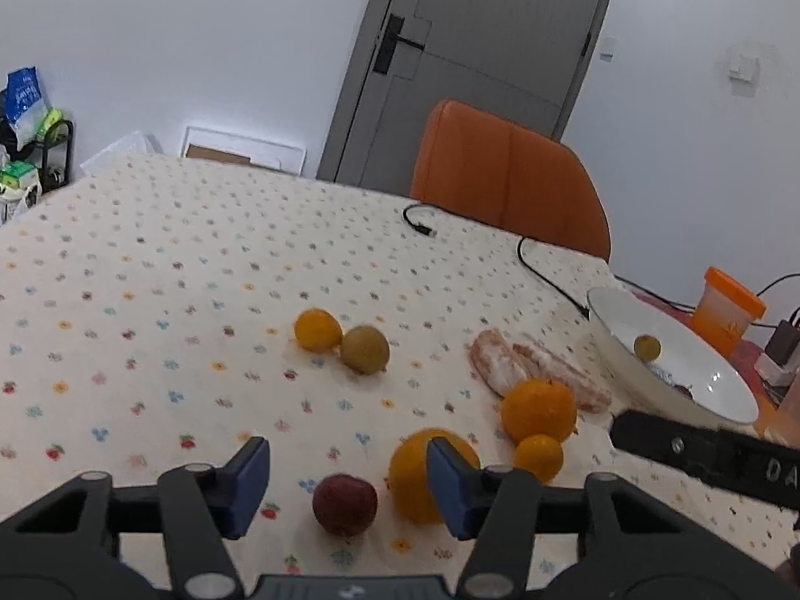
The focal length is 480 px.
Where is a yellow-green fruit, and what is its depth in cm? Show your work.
Location: (364, 347)
Opposite edges: (343, 338), (388, 360)
Apparent span = √((388 - 343)² + (360 - 338)²) = 50 px
Actual span ≈ 2.8 cm
Depth = focal length × actual span / apparent span = 480 × 2.8 / 50 = 26.9 cm
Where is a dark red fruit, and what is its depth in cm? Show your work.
Location: (343, 500)
Opposite edges: (313, 495), (375, 516)
Apparent span = √((375 - 313)² + (516 - 495)²) = 65 px
Actual span ≈ 2.4 cm
Depth = focal length × actual span / apparent span = 480 × 2.4 / 65 = 17.7 cm
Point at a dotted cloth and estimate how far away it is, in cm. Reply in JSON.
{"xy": [119, 332], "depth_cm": 23.6}
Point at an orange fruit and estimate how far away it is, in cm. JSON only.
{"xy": [538, 405], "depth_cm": 24.0}
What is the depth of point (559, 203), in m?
0.82
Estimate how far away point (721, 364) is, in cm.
39.3
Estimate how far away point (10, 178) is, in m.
1.27
